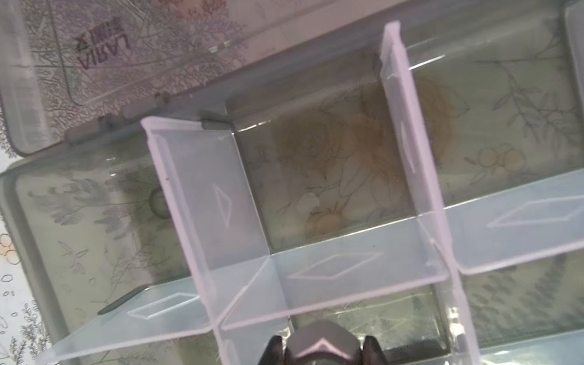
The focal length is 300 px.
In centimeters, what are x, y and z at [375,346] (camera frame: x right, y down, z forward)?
(2.5, 4.5, 8.6)

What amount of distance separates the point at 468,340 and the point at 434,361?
0.069 metres

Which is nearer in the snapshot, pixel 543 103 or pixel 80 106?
pixel 543 103

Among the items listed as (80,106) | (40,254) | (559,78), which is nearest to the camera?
(559,78)

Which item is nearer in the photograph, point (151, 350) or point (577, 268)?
point (577, 268)

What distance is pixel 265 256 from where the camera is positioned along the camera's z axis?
0.143 metres

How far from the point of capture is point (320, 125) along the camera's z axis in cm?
13.4

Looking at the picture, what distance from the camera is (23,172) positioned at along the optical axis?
121 millimetres

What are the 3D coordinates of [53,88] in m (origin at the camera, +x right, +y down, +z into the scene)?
(-0.122, -0.046, 0.171)

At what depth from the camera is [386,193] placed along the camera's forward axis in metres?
0.131

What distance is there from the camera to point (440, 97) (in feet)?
0.392

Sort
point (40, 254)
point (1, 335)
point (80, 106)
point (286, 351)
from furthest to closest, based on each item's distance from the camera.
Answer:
point (1, 335) > point (80, 106) > point (40, 254) > point (286, 351)

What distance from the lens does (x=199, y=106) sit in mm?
102

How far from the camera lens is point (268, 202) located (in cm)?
14.6

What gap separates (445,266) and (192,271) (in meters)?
0.074

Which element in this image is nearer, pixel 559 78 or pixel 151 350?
pixel 559 78

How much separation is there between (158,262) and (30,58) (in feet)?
0.391

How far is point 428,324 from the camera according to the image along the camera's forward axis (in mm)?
135

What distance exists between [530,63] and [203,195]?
0.136 m

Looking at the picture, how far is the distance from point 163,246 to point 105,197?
4.0 cm

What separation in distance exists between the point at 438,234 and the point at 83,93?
180 mm

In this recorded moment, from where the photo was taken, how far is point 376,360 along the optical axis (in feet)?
0.259

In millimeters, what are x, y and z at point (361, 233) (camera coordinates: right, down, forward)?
(32, 22, 134)
